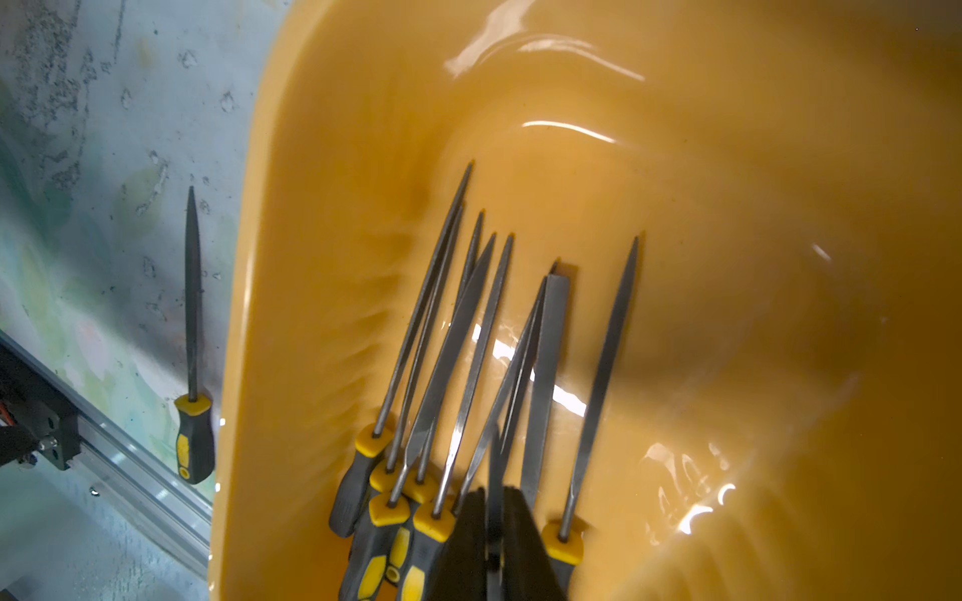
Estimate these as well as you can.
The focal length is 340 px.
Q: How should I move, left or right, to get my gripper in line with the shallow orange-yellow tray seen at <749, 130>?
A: right
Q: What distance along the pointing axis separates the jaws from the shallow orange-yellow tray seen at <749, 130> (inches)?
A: 1.6
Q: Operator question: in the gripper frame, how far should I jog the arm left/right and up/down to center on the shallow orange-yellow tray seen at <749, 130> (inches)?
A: 2.8 to the right, 3.5 up
